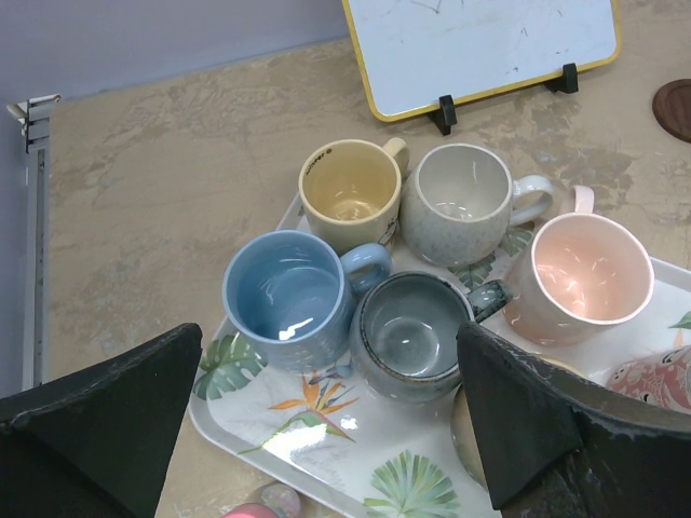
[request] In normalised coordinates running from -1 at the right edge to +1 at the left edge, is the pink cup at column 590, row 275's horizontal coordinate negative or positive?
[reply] negative
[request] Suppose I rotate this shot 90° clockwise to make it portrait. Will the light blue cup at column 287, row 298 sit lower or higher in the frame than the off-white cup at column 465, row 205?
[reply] higher
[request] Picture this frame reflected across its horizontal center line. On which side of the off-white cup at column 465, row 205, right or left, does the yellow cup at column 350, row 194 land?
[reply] left
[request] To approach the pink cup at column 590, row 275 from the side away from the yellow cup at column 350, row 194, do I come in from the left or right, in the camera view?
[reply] right
